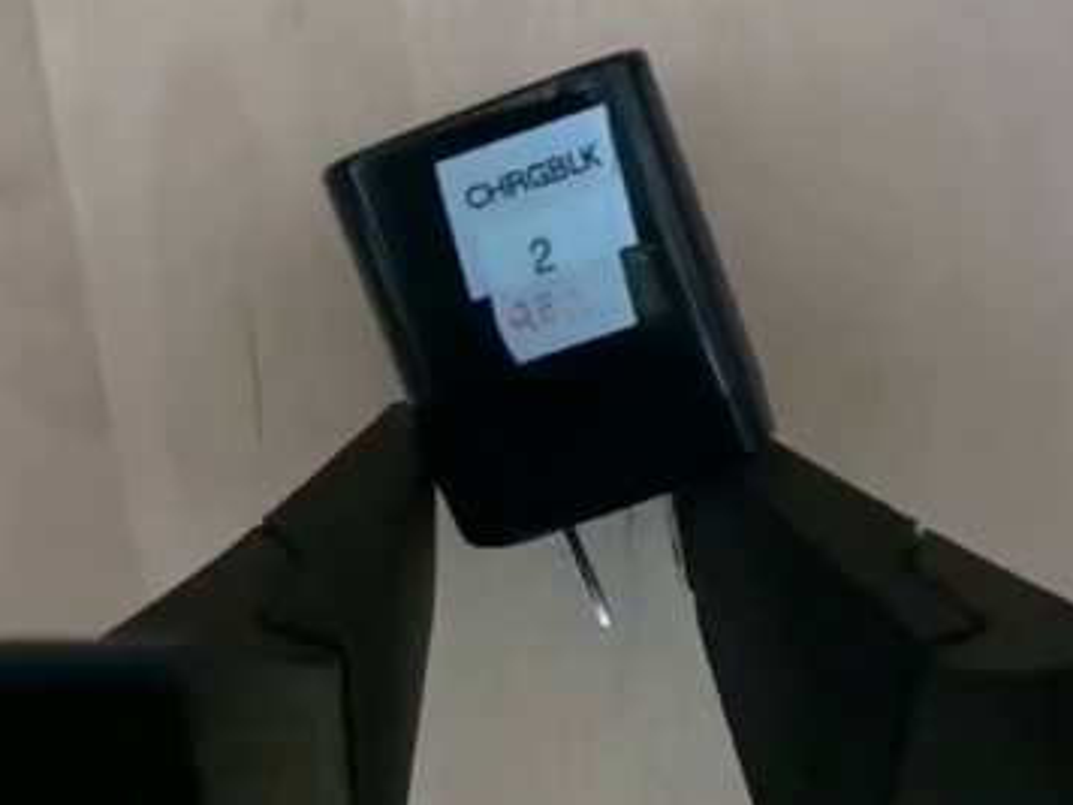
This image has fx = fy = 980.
A straight line from the black charger seen at (519, 212) to the metal prong seen at (598, 601) would be 6.2cm long.
Checking the metal prong seen at (598, 601) against the black charger seen at (519, 212), the farther from the camera turns out to be the metal prong.
Edge to edge, the black charger seen at (519, 212) spans 3.0cm.
